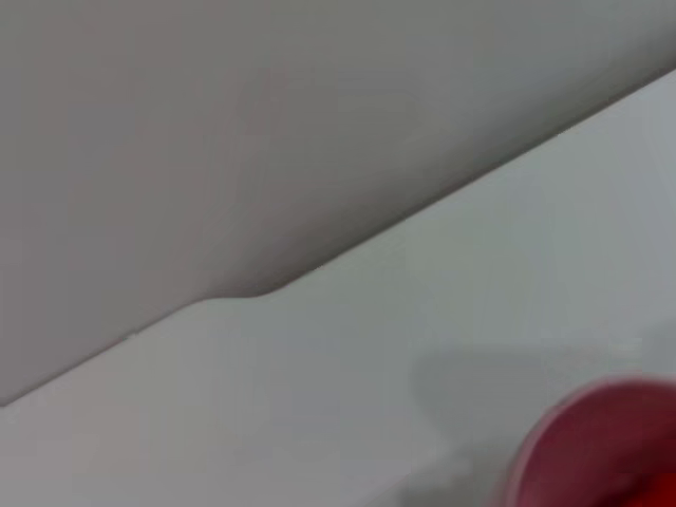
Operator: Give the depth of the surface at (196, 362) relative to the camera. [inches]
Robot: About 15.0 in
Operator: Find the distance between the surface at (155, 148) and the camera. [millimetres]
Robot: About 312 mm
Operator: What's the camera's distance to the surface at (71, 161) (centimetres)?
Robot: About 29.7 cm
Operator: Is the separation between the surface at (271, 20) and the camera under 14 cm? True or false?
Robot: False
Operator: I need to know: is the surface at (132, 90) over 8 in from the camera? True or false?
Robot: True
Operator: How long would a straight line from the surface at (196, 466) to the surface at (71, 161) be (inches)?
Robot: About 6.7 in
